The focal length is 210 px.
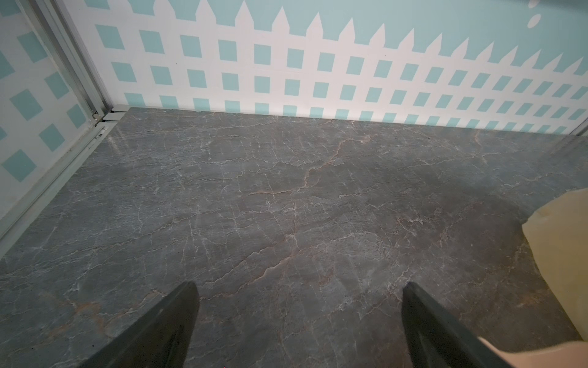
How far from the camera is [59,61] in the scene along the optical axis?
0.312 meters

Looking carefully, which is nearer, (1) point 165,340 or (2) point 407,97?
(1) point 165,340

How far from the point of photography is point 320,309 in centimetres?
18.9

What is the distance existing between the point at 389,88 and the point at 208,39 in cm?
36.4

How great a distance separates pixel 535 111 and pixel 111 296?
35.33 inches

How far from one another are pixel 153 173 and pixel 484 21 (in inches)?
23.96

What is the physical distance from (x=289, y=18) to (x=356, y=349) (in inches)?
16.57

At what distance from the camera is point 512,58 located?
434 millimetres

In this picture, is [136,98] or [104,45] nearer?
[104,45]

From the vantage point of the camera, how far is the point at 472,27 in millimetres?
385

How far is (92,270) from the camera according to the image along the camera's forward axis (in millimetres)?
185

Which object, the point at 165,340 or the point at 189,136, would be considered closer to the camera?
the point at 165,340

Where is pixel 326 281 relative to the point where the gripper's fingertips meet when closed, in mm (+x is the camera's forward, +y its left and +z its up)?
(112, -30, -46)

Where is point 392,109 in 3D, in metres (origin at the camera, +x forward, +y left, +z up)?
(0.479, -0.221, 0.148)

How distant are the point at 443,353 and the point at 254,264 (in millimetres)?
169

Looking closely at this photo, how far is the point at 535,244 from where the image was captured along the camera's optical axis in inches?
10.47

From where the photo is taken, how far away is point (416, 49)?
1.306ft

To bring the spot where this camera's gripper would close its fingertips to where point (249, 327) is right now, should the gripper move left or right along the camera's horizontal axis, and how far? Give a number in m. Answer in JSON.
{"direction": "left", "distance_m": 0.039}

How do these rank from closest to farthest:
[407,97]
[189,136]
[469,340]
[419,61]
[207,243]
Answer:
1. [469,340]
2. [207,243]
3. [189,136]
4. [419,61]
5. [407,97]

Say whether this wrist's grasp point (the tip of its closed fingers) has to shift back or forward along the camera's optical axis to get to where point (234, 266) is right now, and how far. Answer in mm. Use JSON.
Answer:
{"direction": "forward", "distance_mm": 110}

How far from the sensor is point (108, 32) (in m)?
0.322

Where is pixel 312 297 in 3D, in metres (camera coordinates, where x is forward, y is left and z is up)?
(0.195, -0.014, -0.105)

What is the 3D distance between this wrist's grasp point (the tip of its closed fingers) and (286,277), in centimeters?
11.8

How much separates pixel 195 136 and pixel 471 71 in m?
0.570

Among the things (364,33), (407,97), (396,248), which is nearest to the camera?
(396,248)

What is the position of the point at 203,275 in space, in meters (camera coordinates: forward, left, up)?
(0.195, 0.089, -0.086)

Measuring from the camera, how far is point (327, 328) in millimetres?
180
